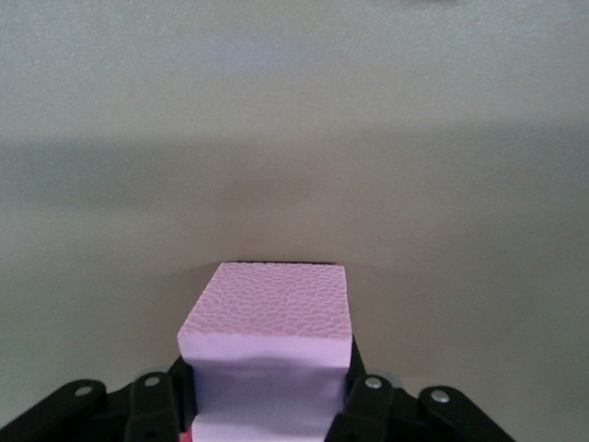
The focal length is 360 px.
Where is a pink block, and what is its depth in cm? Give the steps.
Location: (264, 338)
Endpoints: (180, 352), (350, 352)
Apparent size = 350 - 180 = 170 px
Physical size: about 5.6 cm
Distance = focal length * physical size / apparent size = 360 * 5.6 / 170 = 11.9 cm
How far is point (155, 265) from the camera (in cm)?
17.7
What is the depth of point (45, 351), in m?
0.197
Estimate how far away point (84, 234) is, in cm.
17.1
